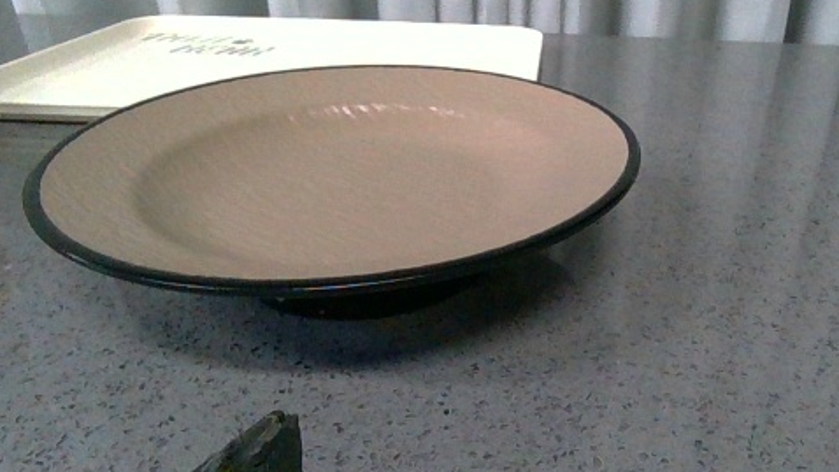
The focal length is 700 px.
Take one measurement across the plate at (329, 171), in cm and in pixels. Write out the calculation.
Real size ≈ 20.0 cm
Edges: (23, 193), (627, 193)
Size in pixels = 627 - 23 = 604 px
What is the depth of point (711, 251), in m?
0.307
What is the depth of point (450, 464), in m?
0.195
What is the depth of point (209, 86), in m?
0.330
